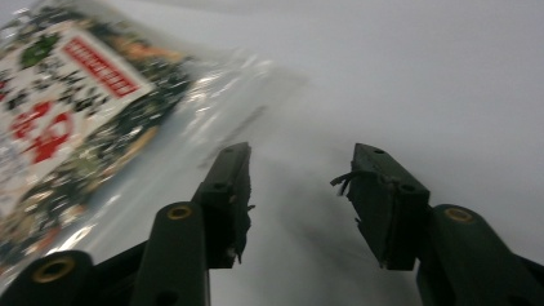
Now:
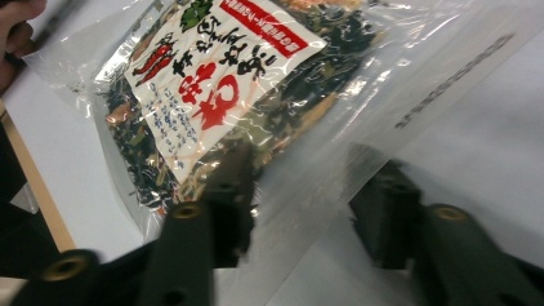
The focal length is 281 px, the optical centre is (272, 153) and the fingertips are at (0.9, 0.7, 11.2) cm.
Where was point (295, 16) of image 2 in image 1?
[130, 64]
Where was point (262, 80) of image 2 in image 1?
[96, 117]
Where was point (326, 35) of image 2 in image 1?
[155, 81]
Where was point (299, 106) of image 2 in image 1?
[125, 138]
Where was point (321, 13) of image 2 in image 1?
[156, 64]
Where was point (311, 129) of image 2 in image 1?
[136, 157]
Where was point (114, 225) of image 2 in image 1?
out of view
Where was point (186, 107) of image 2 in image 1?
[16, 144]
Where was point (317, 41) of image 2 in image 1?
[147, 85]
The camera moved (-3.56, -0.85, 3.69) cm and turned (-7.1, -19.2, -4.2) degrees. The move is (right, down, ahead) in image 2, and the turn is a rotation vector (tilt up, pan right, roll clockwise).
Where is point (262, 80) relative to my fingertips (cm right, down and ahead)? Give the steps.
In image 1: (96, 117)
Lens distortion: small
Corrected for the turn = (96, 117) rotated by (7.1, 19.2, 4.2) degrees = (209, 79)
Parallax in x = 209 - 262 = -53 px
Pixels from centre = 209 - 272 = -63 px
Depth = (focal length * move right - pixels from centre * move ahead) / parallax = (281 * (-3.56) - (-63) * 3.69) / (-53) = (-1000.36 - (-232.47)) / (-53) = -767.89 / (-53) = 14.5 cm
Right of the camera = (x - centre x) * depth / focal length = (262 - 272) * 14.5 / 281 = -0.5 cm
Down from the camera = (y - centre y) * depth / focal length = (80 - 153) * 14.5 / 281 = -3.8 cm
From the fingertips = (right, down, depth) - fingertips = (-0.5, -3.8, 14.5) - (0.9, 0.7, 11.2) = (-1.4, -4.5, 3.3) cm
Between the fingers? no
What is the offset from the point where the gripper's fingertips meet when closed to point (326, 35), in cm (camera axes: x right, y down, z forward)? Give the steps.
In image 1: (155, 81)
Lens distortion: small
Corrected for the turn = (155, 81) rotated by (7.1, 19.2, 4.2) degrees = (259, 44)
Parallax in x = 259 - 326 = -67 px
Pixels from centre = 259 - 272 = -13 px
Depth = (focal length * move right - pixels from centre * move ahead) / parallax = (281 * (-3.56) - (-13) * 3.69) / (-67) = (-1000.36 - (-47.97)) / (-67) = -952.39 / (-67) = 14.2 cm
Right of the camera = (x - centre x) * depth / focal length = (326 - 272) * 14.2 / 281 = 2.7 cm
Down from the camera = (y - centre y) * depth / focal length = (35 - 153) * 14.2 / 281 = -6.0 cm
From the fingertips = (right, down, depth) - fingertips = (2.7, -6.0, 14.2) - (0.9, 0.7, 11.2) = (1.8, -6.7, 3.0) cm
Between the fingers? no
